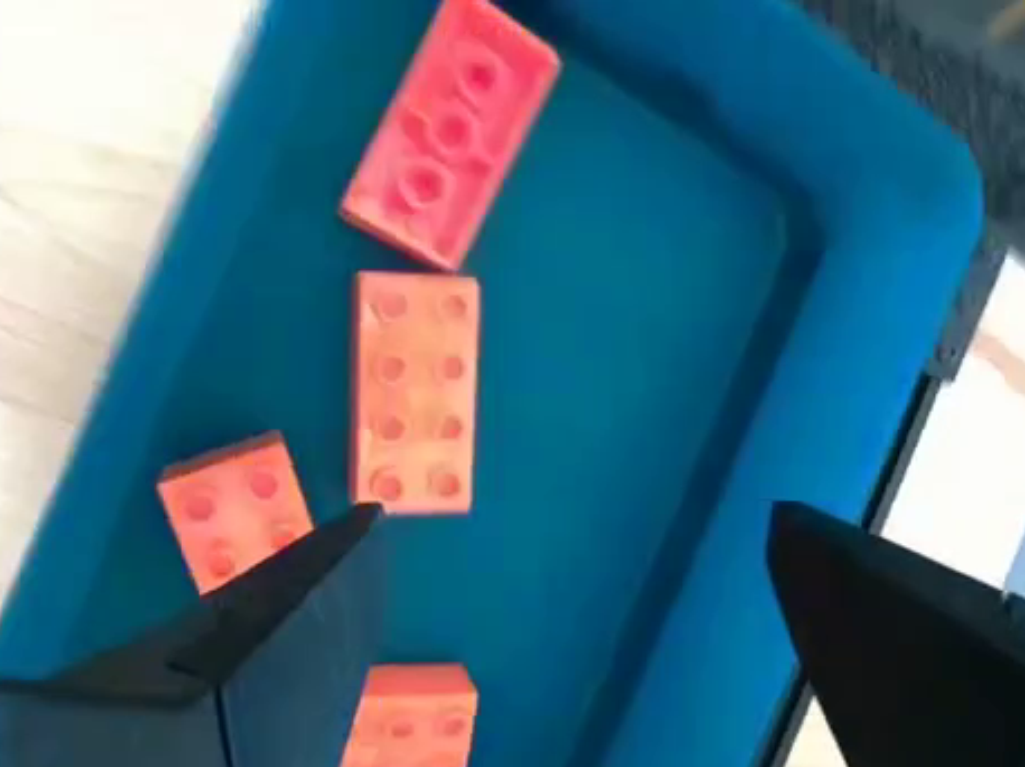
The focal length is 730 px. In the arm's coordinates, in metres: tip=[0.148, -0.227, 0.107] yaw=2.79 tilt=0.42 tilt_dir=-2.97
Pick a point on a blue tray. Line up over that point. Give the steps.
Blue tray: pixel (719, 256)
Going straight down, the gripper lands at: (427, 427)
Gap right in the picture ≈ 0.105 m
Gap up in the picture ≈ 0.048 m
Picture right, in the arm's axes = (cos(yaw), sin(yaw)) = (cos(2.79), sin(2.79)) = (-0.939, 0.344)
Picture up, in the arm's axes = (-sin(yaw), cos(yaw)) = (-0.344, -0.939)
Move = gap right * picture right + gap up * picture up = 0.105 * (-0.939, 0.344) + 0.048 * (-0.344, -0.939) = (-0.115, -0.009) m
Target = tip + move = (0.148, -0.227) + (-0.115, -0.009) = (0.033, -0.236) m
Distance to move = sqrt((-0.115)^2 + (-0.009)^2) = 0.115 m
Lined up before moving (within 0.02 m)? 0.115 >= 0.02, so no
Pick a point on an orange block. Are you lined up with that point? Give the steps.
Orange block: pixel (231, 495)
Going straight down, the gripper lands at: (427, 427)
Gap right in the picture ≈ -0.048 m
Gap up in the picture ≈ -0.013 m
Picture right, in the arm's axes = (cos(yaw), sin(yaw)) = (cos(2.79), sin(2.79)) = (-0.939, 0.344)
Picture up, in the arm's axes = (-sin(yaw), cos(yaw)) = (-0.344, -0.939)
Move = gap right * picture right + gap up * picture up = -0.048 * (-0.939, 0.344) + (-0.013) * (-0.344, -0.939) = (0.050, -0.004) m
Target = tip + move = (0.148, -0.227) + (0.050, -0.004) = (0.198, -0.231) m
Distance to move = sqrt(0.050^2 + (-0.004)^2) = 0.050 m
Lined up (within 0.02 m)? 0.050 >= 0.02, so no
